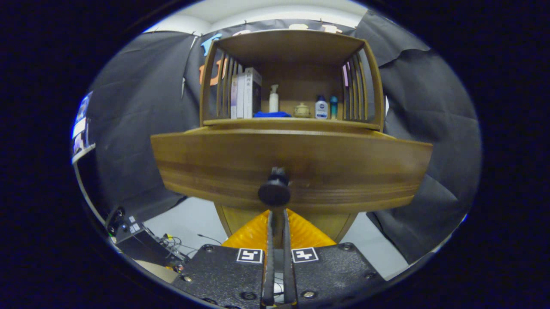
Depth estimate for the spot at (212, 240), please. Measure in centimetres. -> About 55.7 centimetres.
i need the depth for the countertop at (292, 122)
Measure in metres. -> About 0.336 metres.
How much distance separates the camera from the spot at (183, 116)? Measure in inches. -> About 38.1 inches.
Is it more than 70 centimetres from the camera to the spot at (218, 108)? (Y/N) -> N.
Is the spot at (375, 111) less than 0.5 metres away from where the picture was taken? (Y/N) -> Y.
